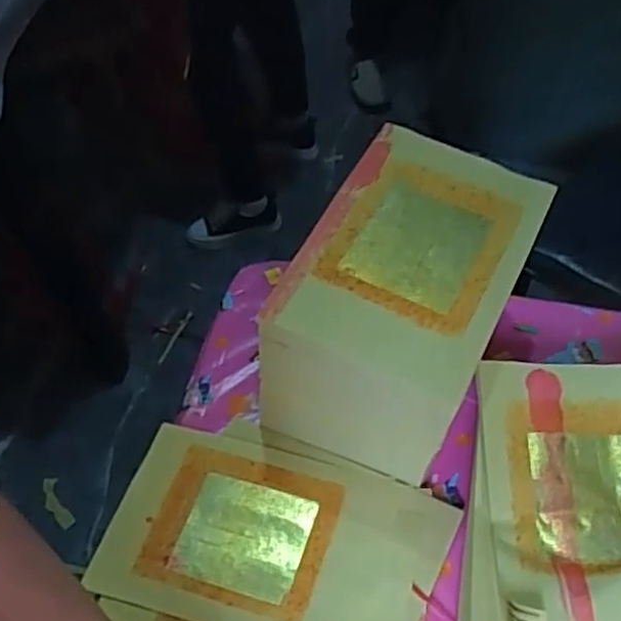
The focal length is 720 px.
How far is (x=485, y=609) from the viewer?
18.91 inches

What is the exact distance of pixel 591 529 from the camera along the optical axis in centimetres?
50.5

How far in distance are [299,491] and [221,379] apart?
0.150 meters

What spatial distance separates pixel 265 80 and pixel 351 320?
51.98 inches

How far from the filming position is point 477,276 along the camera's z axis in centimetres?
54.7

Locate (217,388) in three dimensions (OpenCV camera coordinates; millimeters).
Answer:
(-89, 77, 701)

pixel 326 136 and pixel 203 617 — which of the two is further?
pixel 326 136

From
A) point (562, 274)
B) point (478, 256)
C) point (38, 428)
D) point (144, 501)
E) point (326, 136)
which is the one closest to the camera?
point (478, 256)

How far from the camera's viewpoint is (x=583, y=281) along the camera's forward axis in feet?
3.581

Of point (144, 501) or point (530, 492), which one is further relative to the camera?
point (144, 501)

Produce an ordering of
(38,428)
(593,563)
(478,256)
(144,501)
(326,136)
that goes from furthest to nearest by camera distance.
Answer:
1. (326,136)
2. (38,428)
3. (144,501)
4. (478,256)
5. (593,563)

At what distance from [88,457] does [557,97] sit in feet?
4.311

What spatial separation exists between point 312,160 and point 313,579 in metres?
1.426

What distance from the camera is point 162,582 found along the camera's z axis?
58.4 cm

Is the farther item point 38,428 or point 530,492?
point 38,428

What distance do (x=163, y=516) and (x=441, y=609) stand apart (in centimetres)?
24.9

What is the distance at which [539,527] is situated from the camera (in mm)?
509

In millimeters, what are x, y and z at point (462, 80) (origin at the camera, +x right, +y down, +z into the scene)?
(382, -567, 1816)

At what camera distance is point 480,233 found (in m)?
0.571

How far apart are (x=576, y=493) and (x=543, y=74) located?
1.382 meters

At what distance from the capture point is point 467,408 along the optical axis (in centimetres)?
65.1

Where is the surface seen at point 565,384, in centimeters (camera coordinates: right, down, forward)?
(21.0, 6.1, 57.4)

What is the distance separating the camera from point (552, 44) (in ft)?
5.285
